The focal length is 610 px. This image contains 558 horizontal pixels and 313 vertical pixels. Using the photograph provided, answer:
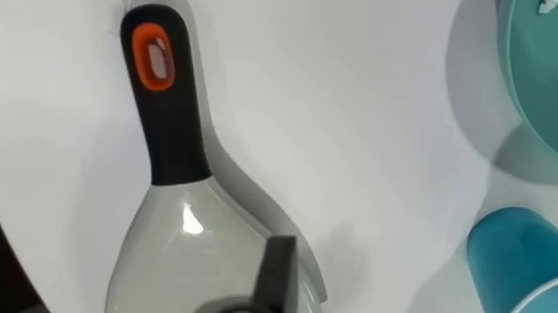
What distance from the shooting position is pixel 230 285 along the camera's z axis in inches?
15.62

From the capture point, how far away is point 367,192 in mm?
414

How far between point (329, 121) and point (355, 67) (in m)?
0.039

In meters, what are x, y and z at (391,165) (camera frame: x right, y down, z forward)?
(0.076, 0.006, 0.408)

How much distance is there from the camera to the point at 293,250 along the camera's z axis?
14.8 centimetres

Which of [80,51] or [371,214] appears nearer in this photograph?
[80,51]

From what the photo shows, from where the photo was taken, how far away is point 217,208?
38.2 centimetres

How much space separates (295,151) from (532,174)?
0.542ft

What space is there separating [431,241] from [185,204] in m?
0.174

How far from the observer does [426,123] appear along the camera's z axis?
0.398 meters

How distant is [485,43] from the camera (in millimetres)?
380

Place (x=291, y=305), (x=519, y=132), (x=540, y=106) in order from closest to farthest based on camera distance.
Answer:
(x=291, y=305) → (x=540, y=106) → (x=519, y=132)

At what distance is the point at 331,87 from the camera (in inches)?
15.35

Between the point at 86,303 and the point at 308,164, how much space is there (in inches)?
7.13

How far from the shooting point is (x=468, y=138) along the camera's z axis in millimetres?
402

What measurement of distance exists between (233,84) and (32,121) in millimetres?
124

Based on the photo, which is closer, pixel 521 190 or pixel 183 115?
pixel 183 115

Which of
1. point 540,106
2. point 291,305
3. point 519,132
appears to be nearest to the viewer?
point 291,305

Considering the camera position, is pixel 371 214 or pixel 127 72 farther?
pixel 371 214

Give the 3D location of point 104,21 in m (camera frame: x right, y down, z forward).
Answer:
(-0.100, -0.078, 0.377)

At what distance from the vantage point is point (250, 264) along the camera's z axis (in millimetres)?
392

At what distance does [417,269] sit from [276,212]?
0.112m

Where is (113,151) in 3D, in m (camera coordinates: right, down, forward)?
(-0.103, -0.003, 0.402)
